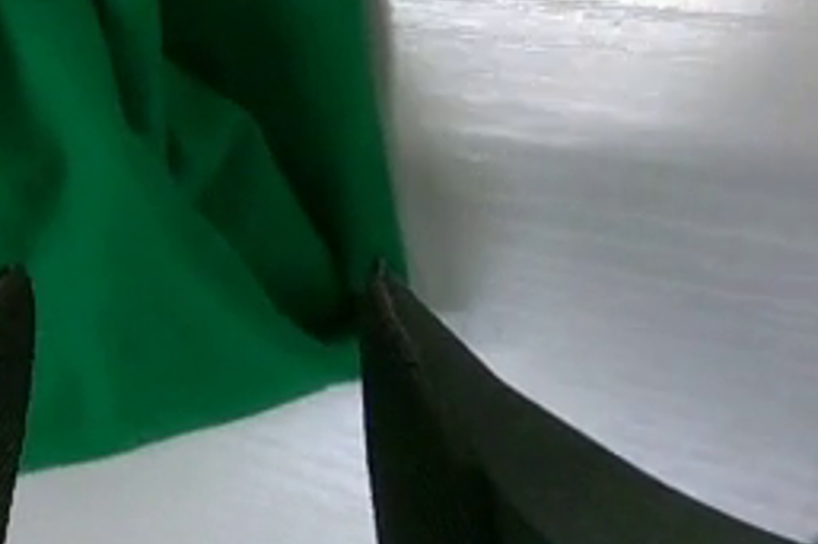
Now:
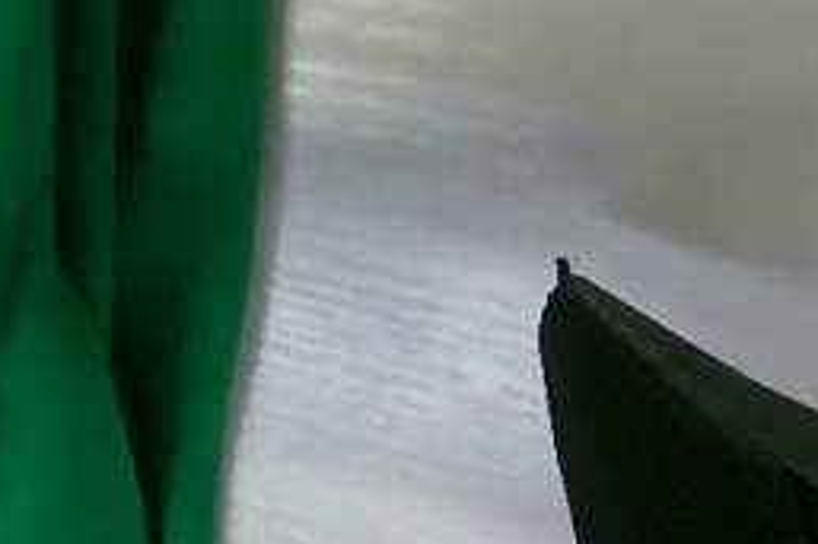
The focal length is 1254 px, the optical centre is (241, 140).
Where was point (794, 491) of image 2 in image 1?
on the gripper
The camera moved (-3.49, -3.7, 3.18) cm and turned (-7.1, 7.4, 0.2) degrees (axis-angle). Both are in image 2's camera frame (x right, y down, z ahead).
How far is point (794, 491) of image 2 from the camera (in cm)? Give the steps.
Match in image 1: it moves with the camera, so can't triangulate
Depth ≈ 8.4 cm
